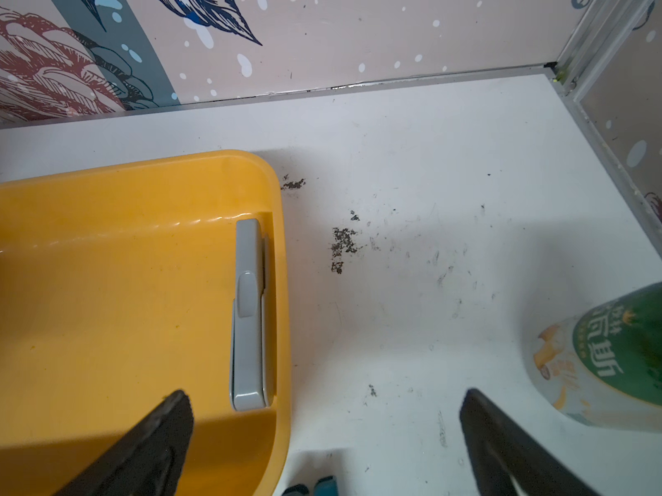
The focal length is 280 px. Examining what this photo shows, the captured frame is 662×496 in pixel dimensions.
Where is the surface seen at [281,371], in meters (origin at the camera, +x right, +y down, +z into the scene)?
(-0.029, 0.067, 0.161)

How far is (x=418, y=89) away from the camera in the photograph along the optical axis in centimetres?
36.8

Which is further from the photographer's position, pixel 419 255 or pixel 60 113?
pixel 60 113

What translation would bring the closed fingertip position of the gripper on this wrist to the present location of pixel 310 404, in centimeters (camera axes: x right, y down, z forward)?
(-1.4, 6.4, 12.1)

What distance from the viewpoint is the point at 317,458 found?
0.202 meters

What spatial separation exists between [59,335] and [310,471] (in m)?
0.247

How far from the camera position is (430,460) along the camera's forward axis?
0.652ft

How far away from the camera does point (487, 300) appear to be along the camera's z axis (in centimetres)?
24.5

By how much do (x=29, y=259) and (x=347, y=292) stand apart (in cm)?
33.1

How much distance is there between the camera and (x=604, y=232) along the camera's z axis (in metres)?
0.266

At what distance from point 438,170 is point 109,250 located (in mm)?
358

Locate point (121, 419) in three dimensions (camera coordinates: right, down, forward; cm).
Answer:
(-16.5, 12.6, 21.6)

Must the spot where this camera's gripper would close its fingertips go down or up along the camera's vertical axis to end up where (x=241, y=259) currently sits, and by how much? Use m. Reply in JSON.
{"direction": "up", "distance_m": 0.041}

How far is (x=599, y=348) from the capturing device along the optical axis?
154mm

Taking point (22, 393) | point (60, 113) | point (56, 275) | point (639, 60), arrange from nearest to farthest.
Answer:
1. point (22, 393)
2. point (56, 275)
3. point (639, 60)
4. point (60, 113)

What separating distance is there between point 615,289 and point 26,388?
1.662ft

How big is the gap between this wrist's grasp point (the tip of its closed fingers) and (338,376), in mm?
138

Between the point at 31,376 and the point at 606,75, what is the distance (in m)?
0.700

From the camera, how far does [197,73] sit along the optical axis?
38.7 centimetres

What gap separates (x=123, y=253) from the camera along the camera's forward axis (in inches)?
10.99

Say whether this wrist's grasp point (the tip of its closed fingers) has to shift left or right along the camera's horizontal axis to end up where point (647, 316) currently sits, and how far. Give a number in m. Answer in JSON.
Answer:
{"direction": "right", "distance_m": 0.150}

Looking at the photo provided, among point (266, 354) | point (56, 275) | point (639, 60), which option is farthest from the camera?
point (639, 60)

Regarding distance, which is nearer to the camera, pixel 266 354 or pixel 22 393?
pixel 266 354

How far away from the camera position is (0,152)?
36.5cm

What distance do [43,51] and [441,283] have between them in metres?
0.556

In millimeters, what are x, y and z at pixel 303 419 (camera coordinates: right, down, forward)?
(-21, 122, 213)

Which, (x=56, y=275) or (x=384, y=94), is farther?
(x=384, y=94)
